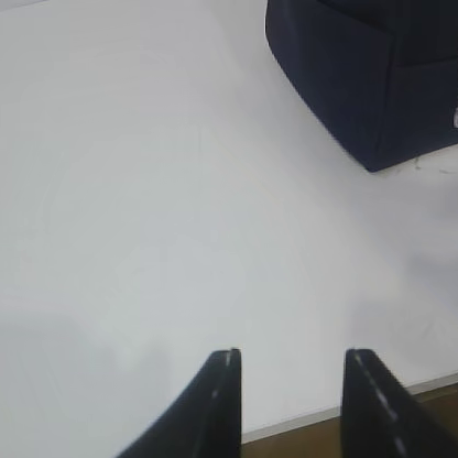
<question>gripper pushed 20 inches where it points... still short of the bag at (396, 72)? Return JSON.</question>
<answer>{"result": false}</answer>
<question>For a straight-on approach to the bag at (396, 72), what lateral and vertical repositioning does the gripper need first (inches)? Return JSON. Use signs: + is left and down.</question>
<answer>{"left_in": -2.8, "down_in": -2.2}</answer>
